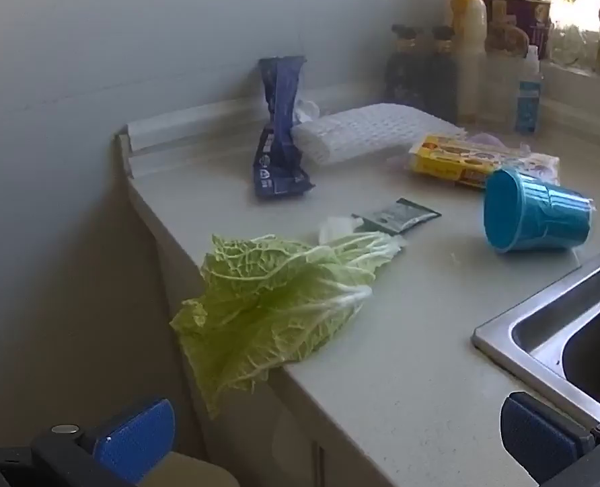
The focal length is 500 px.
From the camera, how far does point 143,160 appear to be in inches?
22.84

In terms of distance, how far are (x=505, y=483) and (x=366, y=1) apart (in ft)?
2.15

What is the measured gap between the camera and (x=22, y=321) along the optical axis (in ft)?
1.88

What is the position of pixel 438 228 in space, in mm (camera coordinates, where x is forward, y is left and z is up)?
(428, -120, 14)

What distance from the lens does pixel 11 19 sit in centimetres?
44.4

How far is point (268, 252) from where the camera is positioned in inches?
12.60

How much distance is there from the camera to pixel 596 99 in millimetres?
604

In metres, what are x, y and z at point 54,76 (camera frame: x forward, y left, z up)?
(0.497, 0.277, 0.191)

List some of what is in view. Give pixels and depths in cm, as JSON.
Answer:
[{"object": "green cabbage leaf", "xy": [277, 305], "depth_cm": 31.8}, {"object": "tipped blue cup", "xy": [536, 211], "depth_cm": 36.9}, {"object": "dark blue wrapper", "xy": [278, 130], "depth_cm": 55.8}, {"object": "counter", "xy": [405, 352], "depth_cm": 29.8}, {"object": "yellow packet", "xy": [455, 160], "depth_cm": 49.2}, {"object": "small dark sachet", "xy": [398, 217], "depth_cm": 43.6}]

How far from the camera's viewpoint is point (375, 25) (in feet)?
2.26

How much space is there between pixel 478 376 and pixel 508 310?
6.1cm

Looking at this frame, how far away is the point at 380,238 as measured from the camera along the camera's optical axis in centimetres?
40.0

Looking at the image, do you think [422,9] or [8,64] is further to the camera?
[422,9]

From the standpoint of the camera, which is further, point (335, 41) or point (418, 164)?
point (335, 41)

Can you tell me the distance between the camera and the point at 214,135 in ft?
2.03

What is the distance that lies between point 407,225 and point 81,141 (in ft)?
1.25

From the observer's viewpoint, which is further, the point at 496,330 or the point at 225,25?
the point at 225,25

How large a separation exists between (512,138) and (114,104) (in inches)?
21.25
